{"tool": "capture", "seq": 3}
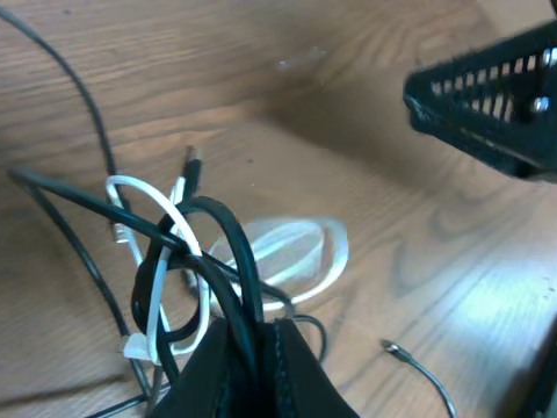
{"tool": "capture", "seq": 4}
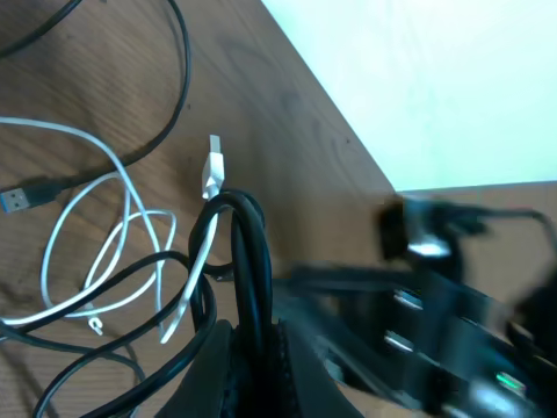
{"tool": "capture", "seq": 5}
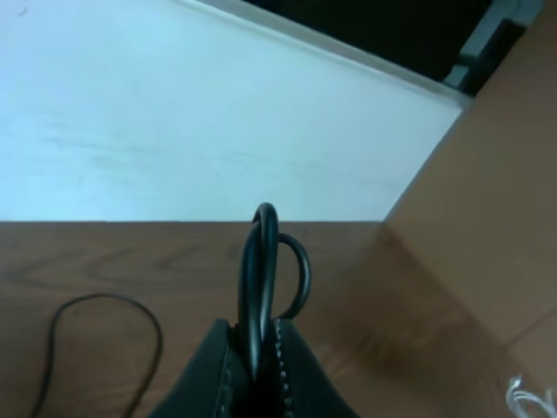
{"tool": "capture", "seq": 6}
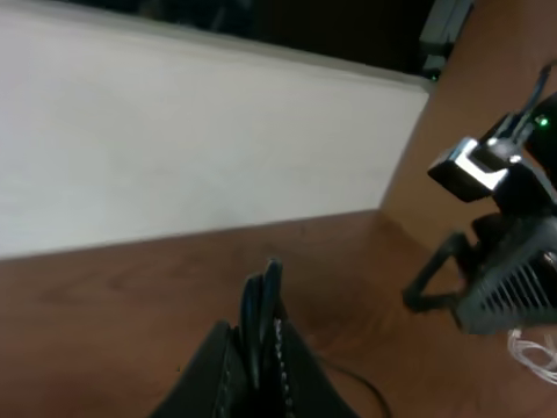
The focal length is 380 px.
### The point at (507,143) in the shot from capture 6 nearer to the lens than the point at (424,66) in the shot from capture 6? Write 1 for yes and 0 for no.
1

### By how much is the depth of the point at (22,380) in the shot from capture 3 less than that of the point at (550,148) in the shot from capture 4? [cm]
50.3 centimetres

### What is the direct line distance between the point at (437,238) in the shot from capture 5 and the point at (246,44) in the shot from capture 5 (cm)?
about 69.1 centimetres

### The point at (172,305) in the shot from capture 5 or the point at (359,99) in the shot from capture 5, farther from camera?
the point at (359,99) in the shot from capture 5

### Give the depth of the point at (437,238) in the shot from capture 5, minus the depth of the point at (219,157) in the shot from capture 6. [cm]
24.5 centimetres

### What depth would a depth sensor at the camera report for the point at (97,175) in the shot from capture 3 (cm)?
about 26.8 centimetres

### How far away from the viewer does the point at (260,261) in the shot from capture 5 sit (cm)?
about 10.1 centimetres

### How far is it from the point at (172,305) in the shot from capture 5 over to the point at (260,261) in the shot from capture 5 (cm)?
about 47.7 centimetres

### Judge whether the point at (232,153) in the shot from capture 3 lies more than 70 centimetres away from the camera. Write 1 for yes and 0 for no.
0

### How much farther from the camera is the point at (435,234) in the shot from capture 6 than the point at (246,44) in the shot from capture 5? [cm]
47.0 centimetres

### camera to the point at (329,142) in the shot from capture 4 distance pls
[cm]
about 64.8 centimetres

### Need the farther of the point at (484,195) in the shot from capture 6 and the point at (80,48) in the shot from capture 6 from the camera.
the point at (80,48) in the shot from capture 6

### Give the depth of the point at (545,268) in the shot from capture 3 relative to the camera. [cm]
about 49.9 centimetres

